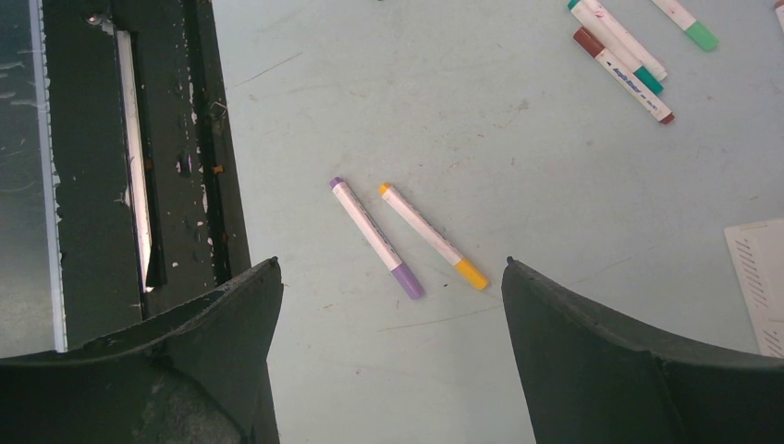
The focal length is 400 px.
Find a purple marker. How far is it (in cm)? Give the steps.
Location: (401, 272)
Opposite edges: (332, 179), (420, 297)
Span in the image = sqrt((420 - 332)^2 + (297 - 179)^2) = 147 px
Physical span: about 12.4 cm
Distance from the camera = focal length * physical span / span in the image = 400 * 12.4 / 147 = 33.7 cm
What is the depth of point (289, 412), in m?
0.319
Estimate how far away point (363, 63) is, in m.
0.368
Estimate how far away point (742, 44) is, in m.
0.397
